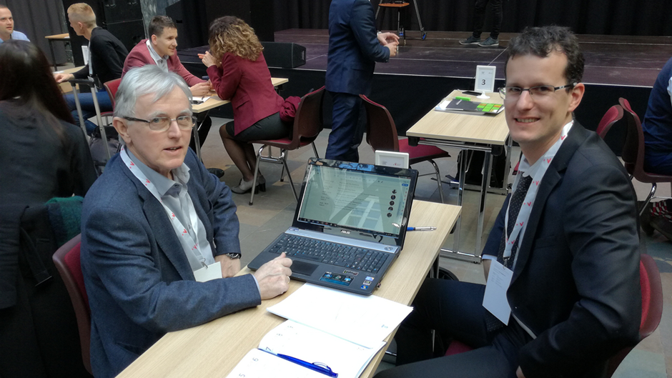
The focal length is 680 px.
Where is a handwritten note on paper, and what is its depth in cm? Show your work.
Pixel: (344, 314)
Edges: (268, 308), (399, 322)
Apparent span = √((399 − 268)² + (322 − 308)²) = 132 px
Actual span ≈ 28.4 cm
Depth = focal length × actual span ÷ apparent span = 680 × 28.4 ÷ 132 = 146.3 cm
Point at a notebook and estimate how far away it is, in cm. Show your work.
Pixel: (347, 225)
Edges: (292, 275), (414, 169)
Apparent span = √((414 − 292)² + (275 − 169)²) = 162 px
Actual span ≈ 40.6 cm
Depth = focal length × actual span ÷ apparent span = 680 × 40.6 ÷ 162 = 170.4 cm
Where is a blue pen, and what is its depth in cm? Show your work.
Pixel: (307, 364)
Edges: (259, 349), (337, 374)
Apparent span = √((337 − 259)² + (374 − 349)²) = 82 px
Actual span ≈ 15.7 cm
Depth = focal length × actual span ÷ apparent span = 680 × 15.7 ÷ 82 = 130.2 cm
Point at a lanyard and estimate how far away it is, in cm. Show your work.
Pixel: (532, 192)
Edges: (505, 259), (572, 121)
Apparent span = √((572 − 505)² + (259 − 121)²) = 153 px
Actual span ≈ 35.1 cm
Depth = focal length × actual span ÷ apparent span = 680 × 35.1 ÷ 153 = 156.0 cm
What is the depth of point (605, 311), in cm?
131.9
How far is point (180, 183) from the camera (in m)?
1.660
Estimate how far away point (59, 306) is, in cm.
184.7
